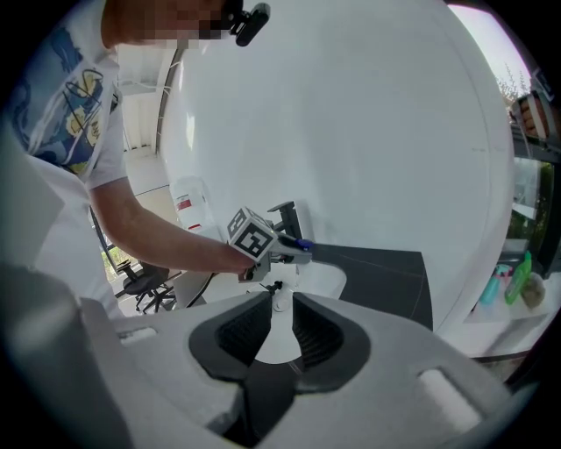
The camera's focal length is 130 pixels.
1. Need the farther of point (391,135) and point (213,228) from the camera.
A) point (213,228)
B) point (391,135)
A
2. camera to point (375,141) distance pls
A) 117.2 cm
B) 55.7 cm
C) 26.5 cm
D) 246.8 cm
C
3. As seen in the photo, which lies farther from the camera: point (205,167) or point (329,288)?
A) point (329,288)
B) point (205,167)
B
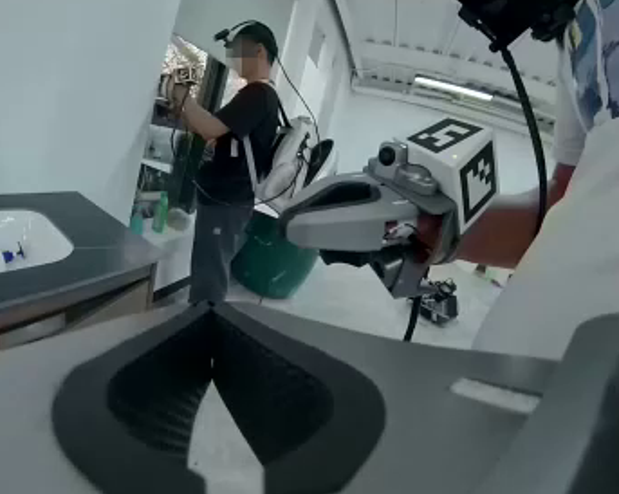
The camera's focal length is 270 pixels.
4. Need the farther of point (379,110) and point (332,294) from the camera.
A) point (332,294)
B) point (379,110)
B
5. camera to point (138,110) distance pls
A) 136.0 cm
B) 240.1 cm
C) 43.7 cm
D) 77.1 cm
D
6. As seen in the photo, which lies farther from the camera: point (141,240) or point (27,312)?
A) point (141,240)
B) point (27,312)
A
